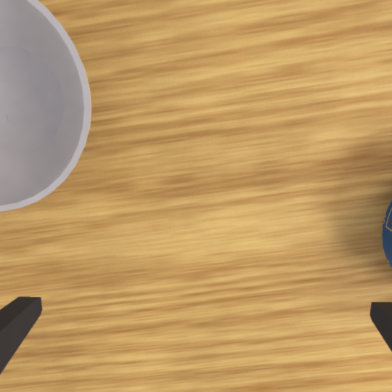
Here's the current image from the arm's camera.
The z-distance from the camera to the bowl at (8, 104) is 7.9 in.
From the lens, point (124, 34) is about 7.6 in away.
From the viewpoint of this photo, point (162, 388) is 9.7 in away.
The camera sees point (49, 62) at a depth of 7.6 in.
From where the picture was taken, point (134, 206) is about 8.5 in away.
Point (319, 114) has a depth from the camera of 7.8 in.
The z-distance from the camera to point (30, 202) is 7.0 in.
